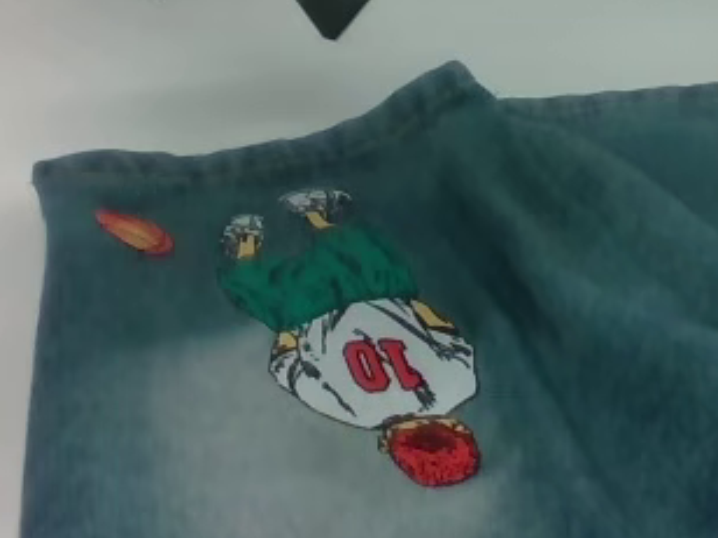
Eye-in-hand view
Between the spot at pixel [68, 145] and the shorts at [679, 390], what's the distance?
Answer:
281 millimetres
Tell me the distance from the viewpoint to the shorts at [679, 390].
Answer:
378 millimetres
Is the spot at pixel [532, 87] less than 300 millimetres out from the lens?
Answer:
no
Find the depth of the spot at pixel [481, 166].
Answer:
505 millimetres
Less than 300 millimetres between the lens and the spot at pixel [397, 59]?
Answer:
no
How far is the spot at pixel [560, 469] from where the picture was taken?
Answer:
378 millimetres
